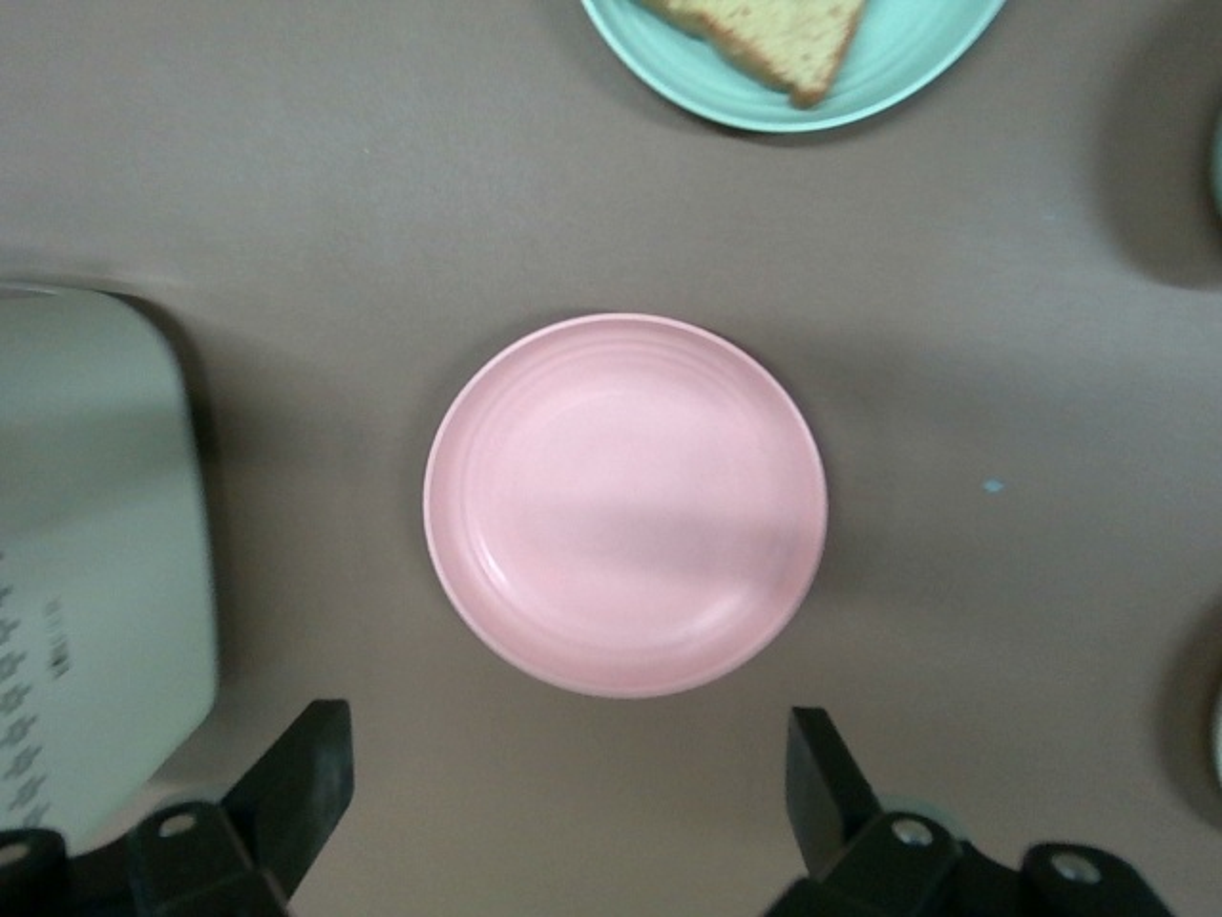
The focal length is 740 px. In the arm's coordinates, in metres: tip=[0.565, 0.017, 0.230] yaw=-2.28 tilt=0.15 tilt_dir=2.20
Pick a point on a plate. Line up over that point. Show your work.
Plate: at (625, 491)
Where the gripper would land: (611, 485)
Offset right in the picture ≈ 0.007 m
Offset up in the picture ≈ -0.003 m
Picture right, in the arm's axes = (cos(yaw), sin(yaw)) = (cos(-2.28), sin(-2.28)) = (-0.651, -0.759)
Picture up, in the arm's axes = (-sin(yaw), cos(yaw)) = (0.759, -0.651)
Move = offset right × picture right + offset up × picture up = 0.007 × (-0.651, -0.759) + (-0.003) × (0.759, -0.651) = (-0.007, -0.003) m
Goal = tip + move = (0.565, 0.017) + (-0.007, -0.003) = (0.558, 0.014) m
Distance to move = √((-0.007)² + (-0.003)²) = 0.008 m
Lined up before the move (within 0.02 m)? 0.008 < 0.02, so yes
